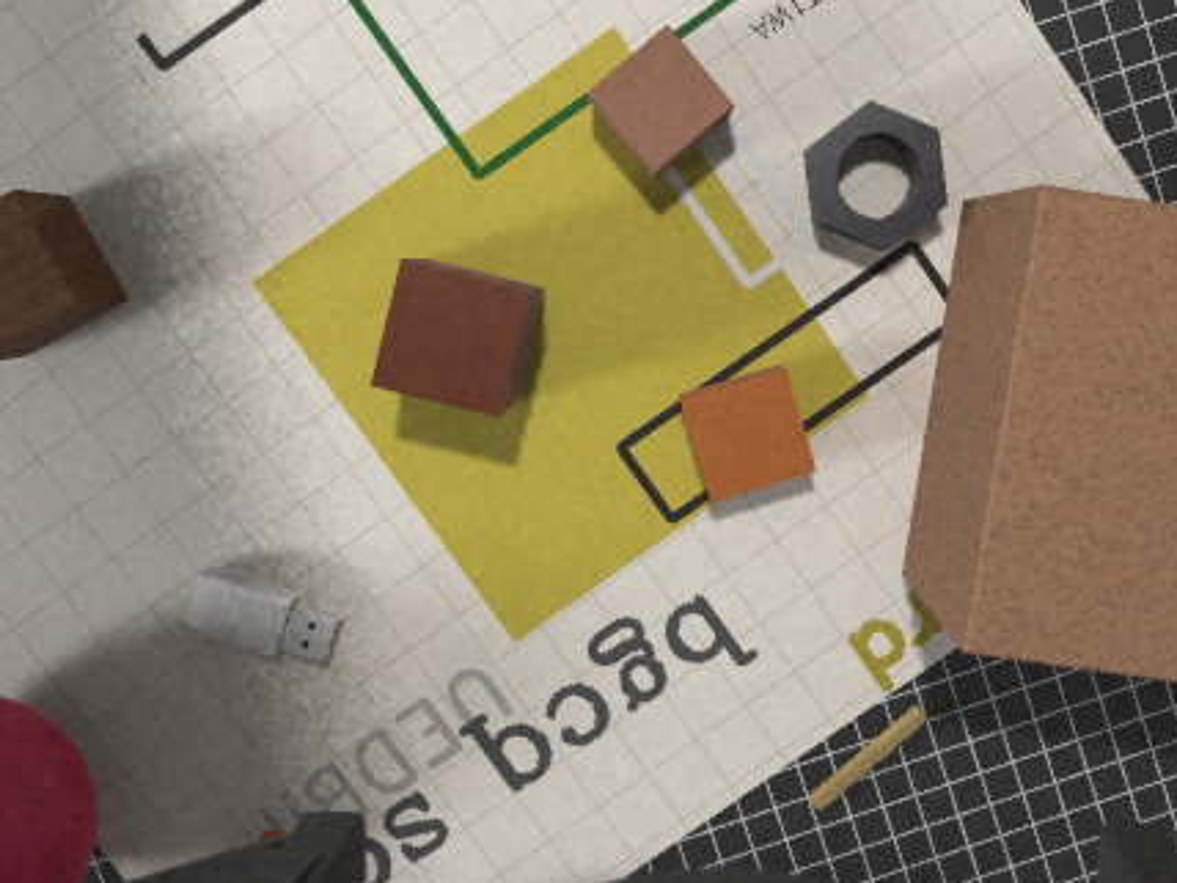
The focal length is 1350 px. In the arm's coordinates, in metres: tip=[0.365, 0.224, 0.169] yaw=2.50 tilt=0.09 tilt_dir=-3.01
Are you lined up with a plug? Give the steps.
Plug: at (259, 614)
Where the gripper would land: (690, 515)
Error right in the picture ≈ -0.110 m
Error up in the picture ≈ -0.023 m
Picture right, in the arm's axes = (cos(yaw), sin(yaw)) = (cos(2.50), sin(2.50)) = (-0.801, 0.598)
Picture up, in the arm's axes = (-sin(yaw), cos(yaw)) = (-0.598, -0.801)
Move = error right × picture right + error up × picture up = -0.110 × (-0.801, 0.598) + (-0.023) × (-0.598, -0.801) = (0.102, -0.047) m
Goal = tip + move = (0.365, 0.224) + (0.102, -0.047) = (0.467, 0.177) m
Length of the move = √(0.102² + (-0.047)²) = 0.112 m
Lined up (within 0.02 m)? 0.112 ≥ 0.02, so no
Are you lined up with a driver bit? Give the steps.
Driver bit: at (867, 757)
Where the gripper would land: (690, 515)
Error right in the picture ≈ 0.047 m
Error up in the picture ≈ -0.065 m
Picture right, in the arm's axes = (cos(yaw), sin(yaw)) = (cos(2.50), sin(2.50)) = (-0.801, 0.598)
Picture up, in the arm's axes = (-sin(yaw), cos(yaw)) = (-0.598, -0.801)
Move = error right × picture right + error up × picture up = 0.047 × (-0.801, 0.598) + (-0.065) × (-0.598, -0.801) = (0.001, 0.080) m
Goal = tip + move = (0.365, 0.224) + (0.001, 0.080) = (0.366, 0.304) m
Length of the move = √(0.001² + 0.080²) = 0.080 m
Lined up (within 0.02 m)? 0.080 ≥ 0.02, so no
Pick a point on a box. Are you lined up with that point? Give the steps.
Box: at (1142, 435)
Where the gripper would land: (690, 515)
Error right in the picture ≈ 0.093 m
Error up in the picture ≈ 0.029 m
Picture right, in the arm's axes = (cos(yaw), sin(yaw)) = (cos(2.50), sin(2.50)) = (-0.801, 0.598)
Picture up, in the arm's axes = (-sin(yaw), cos(yaw)) = (-0.598, -0.801)
Move = error right × picture right + error up × picture up = 0.093 × (-0.801, 0.598) + 0.029 × (-0.598, -0.801) = (-0.092, 0.032) m
Goal = tip + move = (0.365, 0.224) + (-0.092, 0.032) = (0.273, 0.256) m
Length of the move = √((-0.092)² + 0.032²) = 0.097 m
Lined up (within 0.02 m)? 0.097 ≥ 0.02, so no
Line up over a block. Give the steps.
Block: at (746, 433)
Where the gripper would land: (690, 515)
Error right in the picture ≈ 0.014 m
Error up in the picture ≈ 0.023 m
Picture right, in the arm's axes = (cos(yaw), sin(yaw)) = (cos(2.50), sin(2.50)) = (-0.801, 0.598)
Picture up, in the arm's axes = (-sin(yaw), cos(yaw)) = (-0.598, -0.801)
Move = error right × picture right + error up × picture up = 0.014 × (-0.801, 0.598) + 0.023 × (-0.598, -0.801) = (-0.025, -0.010) m
Goal = tip + move = (0.365, 0.224) + (-0.025, -0.010) = (0.340, 0.214) m
Length of the move = √((-0.025)² + (-0.010)²) = 0.027 m
Lined up to begin with (within 0.02 m)? 0.027 ≥ 0.02, so no
